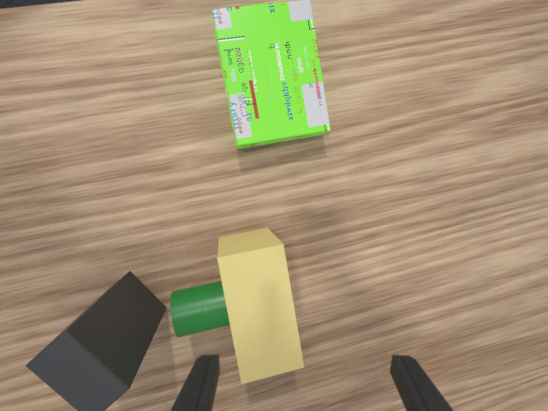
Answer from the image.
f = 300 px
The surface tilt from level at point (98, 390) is 0°.
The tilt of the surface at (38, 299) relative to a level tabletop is 0°.
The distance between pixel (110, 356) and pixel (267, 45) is 23.0 centimeters.
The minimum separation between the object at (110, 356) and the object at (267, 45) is 13.5 centimeters.
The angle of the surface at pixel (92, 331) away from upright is 0°.
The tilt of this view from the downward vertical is 10°.
